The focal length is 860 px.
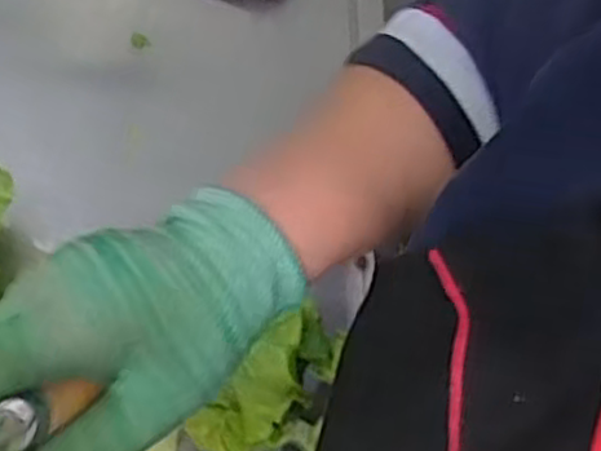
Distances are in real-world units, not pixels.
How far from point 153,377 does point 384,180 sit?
0.391ft

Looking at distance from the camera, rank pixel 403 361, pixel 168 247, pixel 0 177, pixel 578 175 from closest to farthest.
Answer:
pixel 578 175
pixel 168 247
pixel 0 177
pixel 403 361

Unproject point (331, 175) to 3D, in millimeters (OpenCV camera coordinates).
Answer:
(11, -20, 342)

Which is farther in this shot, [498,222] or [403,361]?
[403,361]

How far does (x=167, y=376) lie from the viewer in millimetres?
285

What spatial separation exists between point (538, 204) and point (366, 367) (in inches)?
9.28

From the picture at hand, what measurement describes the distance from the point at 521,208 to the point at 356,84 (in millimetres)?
109

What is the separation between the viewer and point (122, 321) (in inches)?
10.85

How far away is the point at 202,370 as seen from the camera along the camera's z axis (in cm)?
29.2

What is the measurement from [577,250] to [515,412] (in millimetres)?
51

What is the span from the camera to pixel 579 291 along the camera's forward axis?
0.868 ft

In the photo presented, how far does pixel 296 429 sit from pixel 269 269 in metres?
0.194

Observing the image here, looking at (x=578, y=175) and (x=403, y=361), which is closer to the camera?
(x=578, y=175)

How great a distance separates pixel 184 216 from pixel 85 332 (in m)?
0.068

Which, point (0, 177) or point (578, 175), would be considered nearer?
point (578, 175)

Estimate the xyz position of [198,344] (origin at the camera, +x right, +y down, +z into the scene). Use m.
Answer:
(-0.035, 0.040, 0.292)

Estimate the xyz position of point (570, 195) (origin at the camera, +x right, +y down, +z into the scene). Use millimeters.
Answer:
(79, -10, 270)

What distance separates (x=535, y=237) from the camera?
10.85 inches

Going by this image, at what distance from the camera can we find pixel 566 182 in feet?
0.891

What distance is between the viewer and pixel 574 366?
0.261 meters

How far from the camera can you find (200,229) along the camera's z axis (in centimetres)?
31.4

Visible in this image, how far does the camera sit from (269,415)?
463 millimetres

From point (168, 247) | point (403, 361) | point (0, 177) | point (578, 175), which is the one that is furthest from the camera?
point (403, 361)
